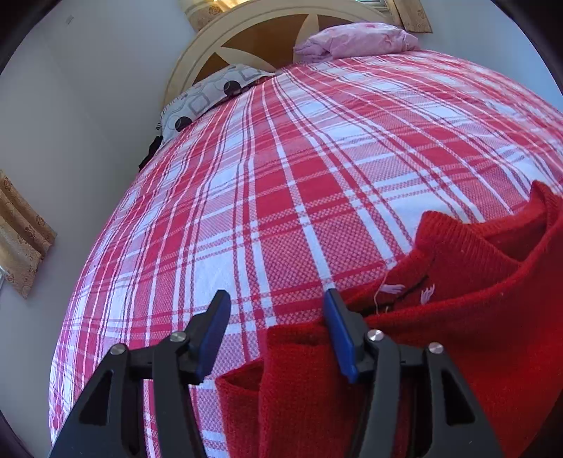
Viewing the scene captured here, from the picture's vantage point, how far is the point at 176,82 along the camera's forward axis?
1.03 metres

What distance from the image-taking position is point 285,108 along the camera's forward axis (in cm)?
38.6

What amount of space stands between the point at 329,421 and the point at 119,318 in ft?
0.83

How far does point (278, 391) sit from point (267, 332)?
3.0cm

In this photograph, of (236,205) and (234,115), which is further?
(234,115)

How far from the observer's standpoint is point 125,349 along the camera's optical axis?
0.06 m

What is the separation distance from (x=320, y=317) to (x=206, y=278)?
10.3cm

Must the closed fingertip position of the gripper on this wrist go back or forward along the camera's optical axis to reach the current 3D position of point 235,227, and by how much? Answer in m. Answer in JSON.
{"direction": "forward", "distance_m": 0.061}

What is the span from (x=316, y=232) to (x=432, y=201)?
0.304 feet

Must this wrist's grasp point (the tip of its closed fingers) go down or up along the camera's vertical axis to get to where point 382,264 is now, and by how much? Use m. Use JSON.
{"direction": "up", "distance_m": 0.020}

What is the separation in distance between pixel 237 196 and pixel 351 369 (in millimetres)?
200

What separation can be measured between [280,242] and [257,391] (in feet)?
0.34

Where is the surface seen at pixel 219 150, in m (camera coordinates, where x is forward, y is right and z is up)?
(0.388, -0.110, 0.176)

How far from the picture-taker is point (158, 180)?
460 millimetres

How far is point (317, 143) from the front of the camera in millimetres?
236

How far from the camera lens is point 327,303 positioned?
103 millimetres

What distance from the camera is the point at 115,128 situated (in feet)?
3.97

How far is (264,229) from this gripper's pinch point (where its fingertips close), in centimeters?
6.2

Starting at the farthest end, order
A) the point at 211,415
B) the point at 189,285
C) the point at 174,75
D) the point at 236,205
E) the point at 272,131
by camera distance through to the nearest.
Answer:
1. the point at 174,75
2. the point at 272,131
3. the point at 236,205
4. the point at 189,285
5. the point at 211,415

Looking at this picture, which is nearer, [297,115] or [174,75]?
[297,115]

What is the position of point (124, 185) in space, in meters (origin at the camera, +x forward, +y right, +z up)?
(1.430, -1.247, 0.452)

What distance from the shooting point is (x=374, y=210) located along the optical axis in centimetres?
14.1

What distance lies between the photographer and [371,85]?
32.5cm

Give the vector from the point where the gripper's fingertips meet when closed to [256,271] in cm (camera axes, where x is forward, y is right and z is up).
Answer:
(2.1, -1.3, 1.3)

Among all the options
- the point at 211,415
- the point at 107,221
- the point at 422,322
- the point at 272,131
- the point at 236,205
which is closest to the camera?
the point at 422,322

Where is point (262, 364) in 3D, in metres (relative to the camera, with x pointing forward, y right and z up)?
(0.090, -0.006, -0.059)
